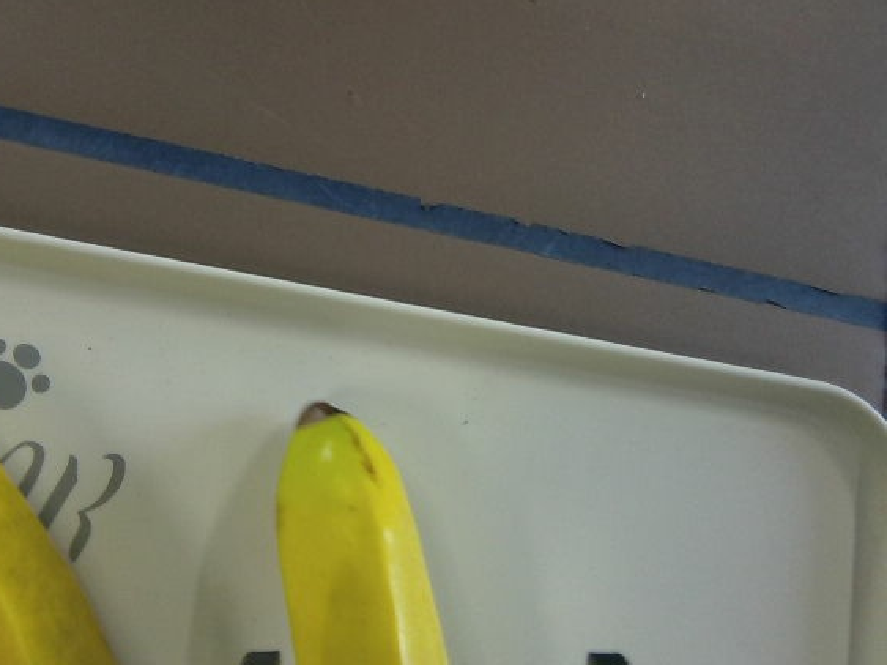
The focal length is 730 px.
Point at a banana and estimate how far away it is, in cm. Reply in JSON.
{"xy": [359, 602], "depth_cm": 16.4}
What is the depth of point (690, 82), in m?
0.249
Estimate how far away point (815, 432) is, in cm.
22.9
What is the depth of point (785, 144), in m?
0.250
